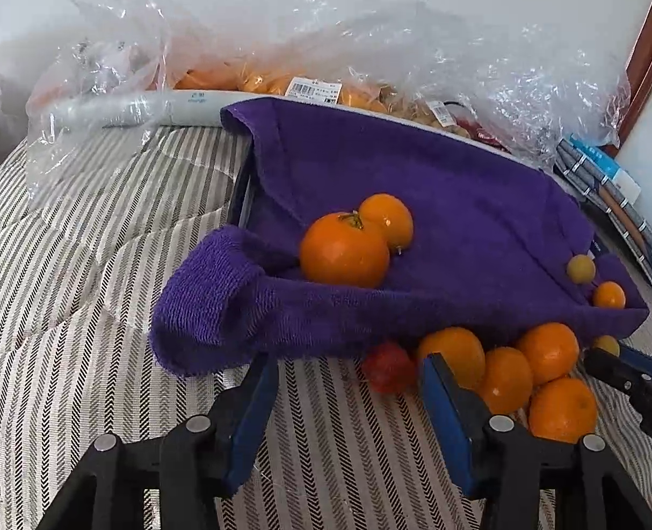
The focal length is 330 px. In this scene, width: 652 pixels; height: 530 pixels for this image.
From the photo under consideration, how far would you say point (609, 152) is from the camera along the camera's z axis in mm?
495

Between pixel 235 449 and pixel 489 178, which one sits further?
pixel 489 178

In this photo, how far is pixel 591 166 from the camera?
328 millimetres

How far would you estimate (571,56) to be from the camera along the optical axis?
265 millimetres

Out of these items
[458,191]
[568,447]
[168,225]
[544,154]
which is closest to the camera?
[568,447]

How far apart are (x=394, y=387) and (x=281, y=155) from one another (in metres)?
0.171

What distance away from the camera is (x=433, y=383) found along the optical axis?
10.0 centimetres

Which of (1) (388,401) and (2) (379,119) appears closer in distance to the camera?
(1) (388,401)

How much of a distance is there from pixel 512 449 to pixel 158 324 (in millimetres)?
123

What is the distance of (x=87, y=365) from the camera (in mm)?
113

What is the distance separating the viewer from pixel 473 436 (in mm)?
69

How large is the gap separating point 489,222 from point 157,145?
29.0 centimetres

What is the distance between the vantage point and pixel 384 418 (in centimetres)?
13.0

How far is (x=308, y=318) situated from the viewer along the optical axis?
0.129 metres

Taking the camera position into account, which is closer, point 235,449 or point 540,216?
point 235,449

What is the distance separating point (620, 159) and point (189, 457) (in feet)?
2.768

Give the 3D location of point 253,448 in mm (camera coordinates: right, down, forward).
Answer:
(-21, 51, 81)

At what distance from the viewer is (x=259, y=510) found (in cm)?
9.4

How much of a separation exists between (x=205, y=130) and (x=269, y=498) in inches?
11.30

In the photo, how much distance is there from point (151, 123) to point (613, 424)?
0.442m

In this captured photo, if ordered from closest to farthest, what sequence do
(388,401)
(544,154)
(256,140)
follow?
(388,401)
(256,140)
(544,154)

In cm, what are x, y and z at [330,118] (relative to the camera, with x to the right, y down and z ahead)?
(0.2, -12.6, 26.5)

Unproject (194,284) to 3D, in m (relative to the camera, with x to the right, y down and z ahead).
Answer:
(-0.048, 0.007, 0.115)
